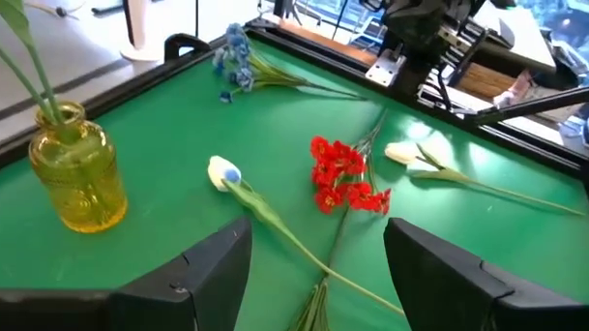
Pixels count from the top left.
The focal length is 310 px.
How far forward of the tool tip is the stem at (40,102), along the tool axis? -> About 15.1 cm, forward only.
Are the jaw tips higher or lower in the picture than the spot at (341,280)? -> In the picture, the jaw tips appear higher than the spot at (341,280).
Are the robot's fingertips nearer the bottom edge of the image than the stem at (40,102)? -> Yes.
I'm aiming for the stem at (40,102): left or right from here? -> From what I can see, left.
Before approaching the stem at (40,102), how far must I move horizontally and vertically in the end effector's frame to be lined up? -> Move 20.0 cm to the left and 2.8 cm up.
